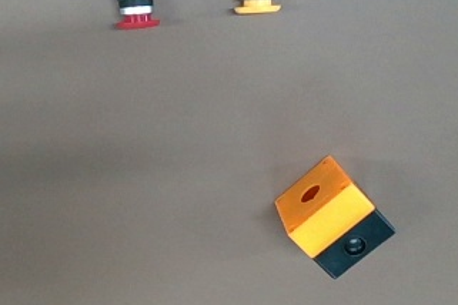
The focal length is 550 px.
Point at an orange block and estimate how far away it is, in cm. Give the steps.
Location: (323, 205)
Edge pixels: (289, 234), (353, 181)
Span in pixels = √((353 - 289)² + (234 - 181)²) = 83 px
Real span ≈ 7.1 cm
Depth = focal length · real span / span in pixels = 550 · 7.1 / 83 = 47.0 cm
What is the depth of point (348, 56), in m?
0.502
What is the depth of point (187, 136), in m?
0.531
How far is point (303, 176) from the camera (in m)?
0.544
